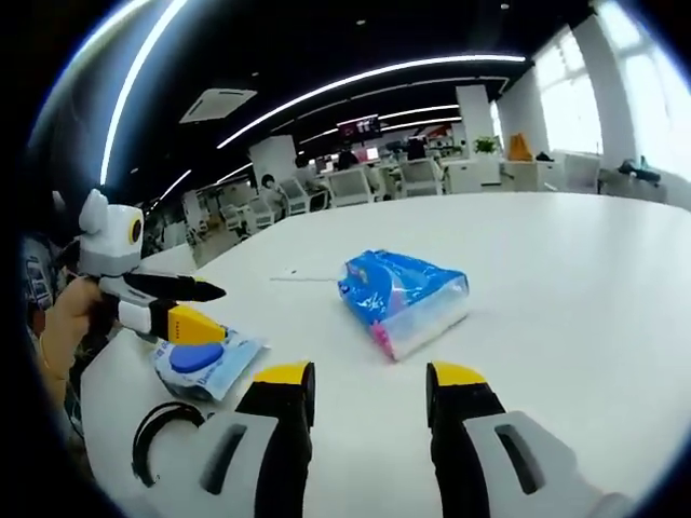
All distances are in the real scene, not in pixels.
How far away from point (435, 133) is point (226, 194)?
17.938 ft

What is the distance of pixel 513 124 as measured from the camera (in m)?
3.717

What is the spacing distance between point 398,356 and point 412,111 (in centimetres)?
594.2

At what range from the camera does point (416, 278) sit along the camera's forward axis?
21.0cm

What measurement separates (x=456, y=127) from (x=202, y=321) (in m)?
6.285

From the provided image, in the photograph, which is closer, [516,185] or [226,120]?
[516,185]

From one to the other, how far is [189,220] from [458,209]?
587.9cm

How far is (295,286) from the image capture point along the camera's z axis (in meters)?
0.402

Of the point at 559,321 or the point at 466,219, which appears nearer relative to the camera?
the point at 559,321

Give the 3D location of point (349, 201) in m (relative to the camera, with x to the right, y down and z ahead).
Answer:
(-0.216, -0.709, 2.577)

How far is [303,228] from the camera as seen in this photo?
80.1cm

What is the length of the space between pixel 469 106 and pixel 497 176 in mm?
2725

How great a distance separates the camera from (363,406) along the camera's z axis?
17.0 centimetres

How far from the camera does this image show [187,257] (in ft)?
5.465

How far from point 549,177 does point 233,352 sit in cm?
346.0

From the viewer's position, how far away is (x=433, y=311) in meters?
0.207

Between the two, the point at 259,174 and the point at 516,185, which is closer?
the point at 516,185

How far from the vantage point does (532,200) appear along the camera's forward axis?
61.5 centimetres

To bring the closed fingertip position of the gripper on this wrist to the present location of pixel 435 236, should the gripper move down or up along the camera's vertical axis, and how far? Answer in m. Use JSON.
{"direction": "up", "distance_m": 0.111}

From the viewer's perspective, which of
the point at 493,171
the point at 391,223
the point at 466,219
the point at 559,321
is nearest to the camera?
the point at 559,321

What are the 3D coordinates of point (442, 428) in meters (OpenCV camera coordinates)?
(0.029, 0.066, 0.070)

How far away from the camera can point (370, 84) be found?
371.3 centimetres

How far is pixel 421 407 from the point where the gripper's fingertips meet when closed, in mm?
79

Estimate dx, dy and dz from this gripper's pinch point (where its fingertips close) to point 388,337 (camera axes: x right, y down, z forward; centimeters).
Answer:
(0.6, 1.0, 6.4)

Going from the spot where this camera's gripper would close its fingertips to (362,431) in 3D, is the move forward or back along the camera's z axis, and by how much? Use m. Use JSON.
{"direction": "forward", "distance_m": 0.020}

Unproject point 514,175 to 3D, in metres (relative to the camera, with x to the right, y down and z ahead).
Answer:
(2.196, -1.309, 2.740)

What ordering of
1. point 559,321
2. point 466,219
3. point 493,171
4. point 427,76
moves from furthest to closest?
point 427,76 → point 493,171 → point 466,219 → point 559,321
